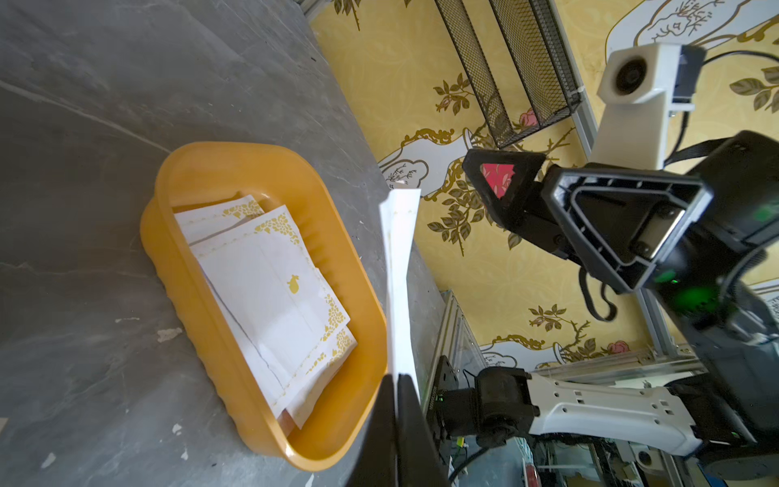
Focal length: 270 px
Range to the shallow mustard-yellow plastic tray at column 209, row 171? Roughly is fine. 21 cm
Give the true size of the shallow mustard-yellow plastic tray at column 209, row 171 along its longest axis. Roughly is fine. 24 cm
